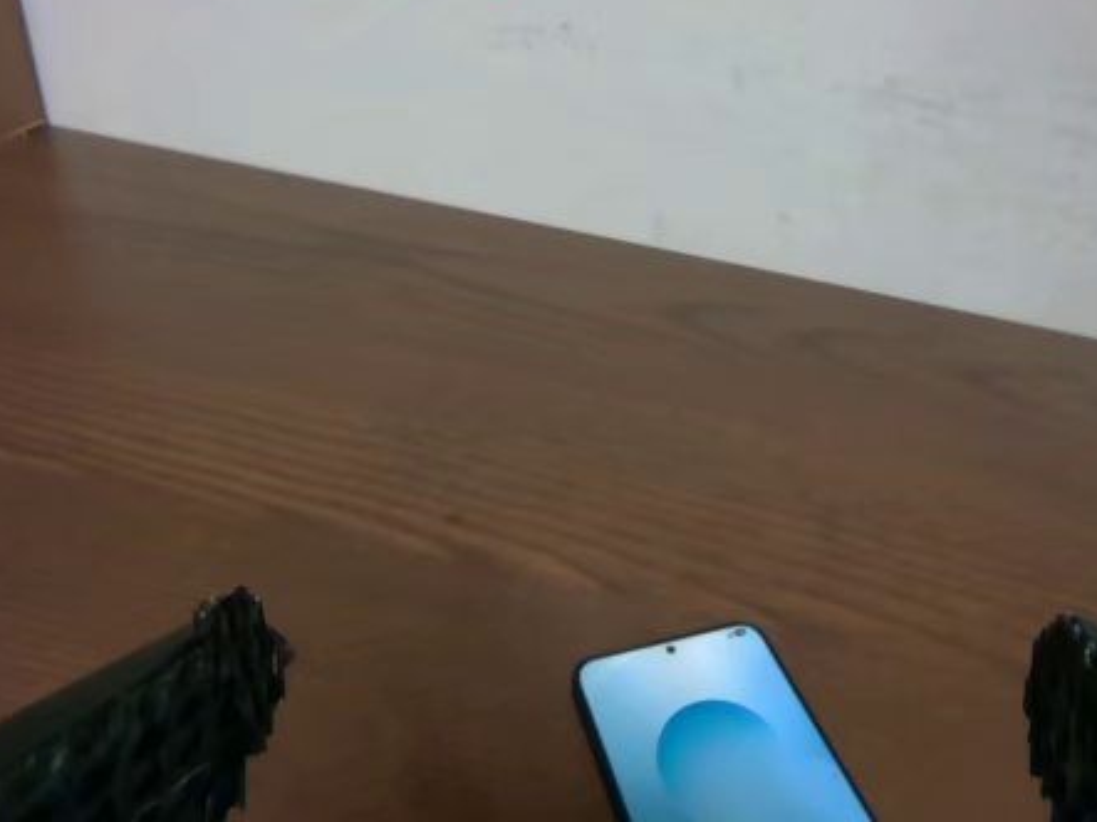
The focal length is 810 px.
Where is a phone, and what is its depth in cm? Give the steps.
Pixel: (647, 659)
Edge pixels: (604, 772), (813, 719)
Size in pixels = sqrt((813 - 604)**2 + (772 - 719)**2) = 216 px
Physical size ~ 7.3 cm
Distance = focal length * physical size / size in pixels = 810 * 7.3 / 216 = 27.4 cm
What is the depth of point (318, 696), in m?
0.260
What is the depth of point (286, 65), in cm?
57.4
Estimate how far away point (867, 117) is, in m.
0.548
